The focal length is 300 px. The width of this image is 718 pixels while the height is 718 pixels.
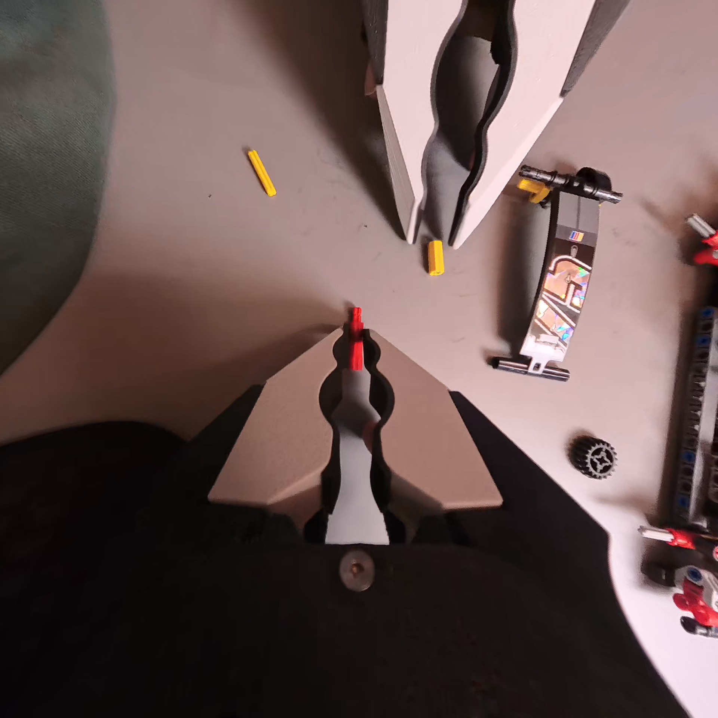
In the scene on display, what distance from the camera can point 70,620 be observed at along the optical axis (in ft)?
0.387

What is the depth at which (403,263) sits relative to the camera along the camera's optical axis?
16.1cm

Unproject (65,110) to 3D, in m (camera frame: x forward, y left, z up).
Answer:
(0.126, 0.123, 0.104)

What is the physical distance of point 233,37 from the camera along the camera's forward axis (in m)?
0.157

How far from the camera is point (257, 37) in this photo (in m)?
0.158

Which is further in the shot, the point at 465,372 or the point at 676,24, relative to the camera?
the point at 676,24

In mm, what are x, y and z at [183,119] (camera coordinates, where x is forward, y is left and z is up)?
(152, 89, 121)

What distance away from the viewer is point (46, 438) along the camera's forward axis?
0.129 meters

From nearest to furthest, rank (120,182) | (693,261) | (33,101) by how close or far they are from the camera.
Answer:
(33,101), (120,182), (693,261)

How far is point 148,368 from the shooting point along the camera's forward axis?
0.145 m

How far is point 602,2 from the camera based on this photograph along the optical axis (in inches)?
3.74

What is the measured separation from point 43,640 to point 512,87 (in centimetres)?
27.5

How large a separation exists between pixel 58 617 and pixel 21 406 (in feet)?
0.295

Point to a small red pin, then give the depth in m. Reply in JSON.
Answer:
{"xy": [356, 338], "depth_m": 0.134}

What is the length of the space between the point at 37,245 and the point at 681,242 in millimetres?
328

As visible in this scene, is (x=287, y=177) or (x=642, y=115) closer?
(x=287, y=177)

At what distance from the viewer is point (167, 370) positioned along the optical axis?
14.6 cm

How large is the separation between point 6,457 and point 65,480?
0.026 m
